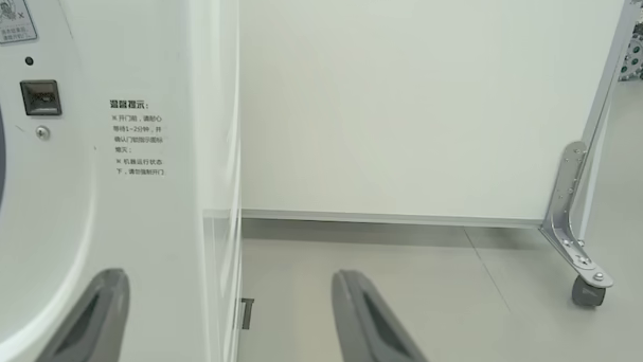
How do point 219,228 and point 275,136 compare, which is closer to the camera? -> Point 219,228.
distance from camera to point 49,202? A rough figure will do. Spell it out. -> Thirty centimetres.
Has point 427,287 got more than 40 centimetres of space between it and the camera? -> Yes.
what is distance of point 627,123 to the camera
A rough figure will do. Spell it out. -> One hundred eighty-four centimetres.
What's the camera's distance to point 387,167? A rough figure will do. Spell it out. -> Ninety-six centimetres.
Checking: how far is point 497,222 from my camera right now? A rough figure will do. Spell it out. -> One hundred three centimetres.
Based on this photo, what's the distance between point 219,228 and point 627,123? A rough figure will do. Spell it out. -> One hundred seventy-seven centimetres.
